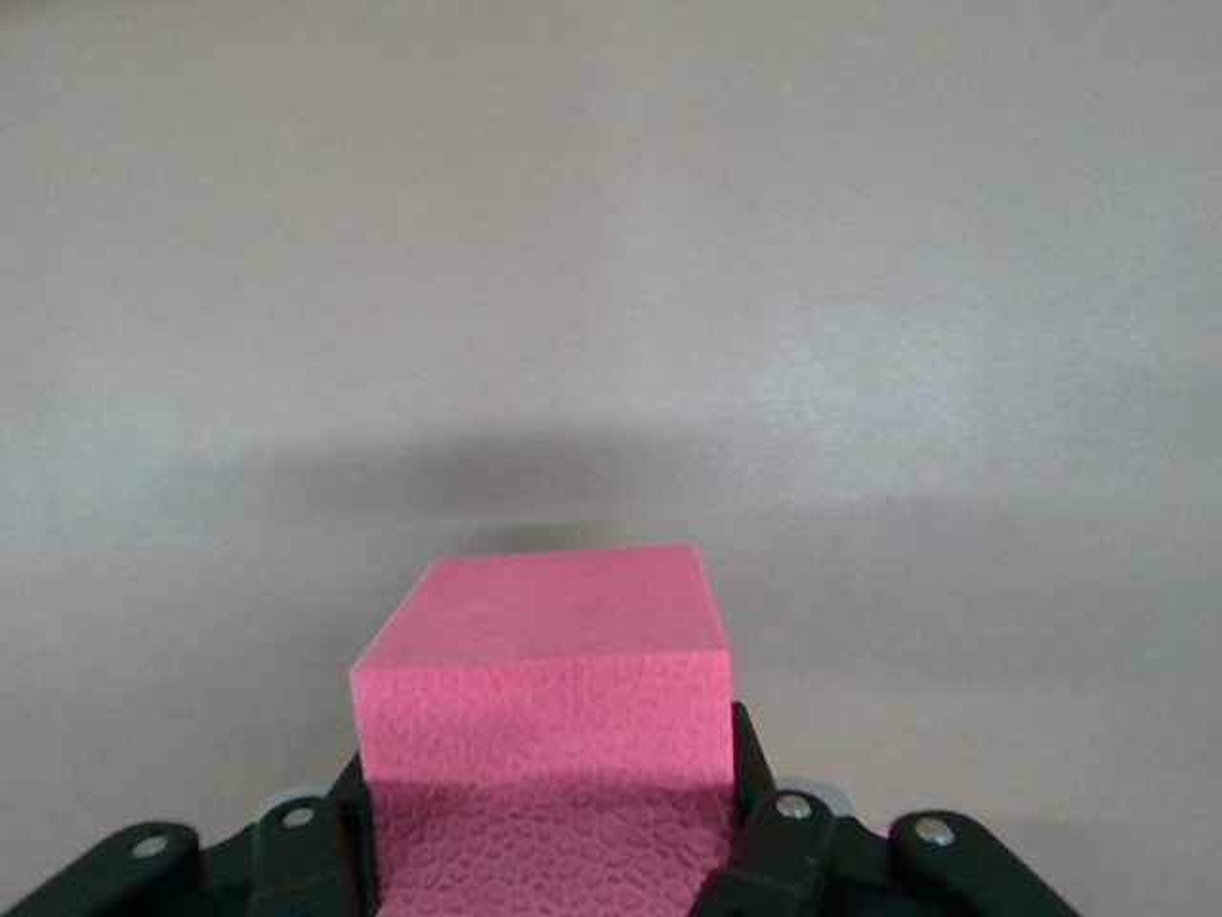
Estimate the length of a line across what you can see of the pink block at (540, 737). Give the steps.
Real size ≈ 6.1 cm
Edges: (361, 747), (731, 728)
Size in pixels = √((731 − 361)² + (747 − 728)²) = 370 px
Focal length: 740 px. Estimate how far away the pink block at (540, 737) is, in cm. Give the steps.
Depth = focal length × real size ÷ size in pixels = 740 × 6.1 ÷ 370 = 12.2 cm
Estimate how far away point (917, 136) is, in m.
0.268
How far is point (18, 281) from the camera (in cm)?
29.9
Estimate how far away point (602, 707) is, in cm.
12.0
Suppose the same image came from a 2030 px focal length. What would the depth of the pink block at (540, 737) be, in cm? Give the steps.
Depth = focal length × real size ÷ size in pixels = 2030 × 6.1 ÷ 370 = 33.5 cm
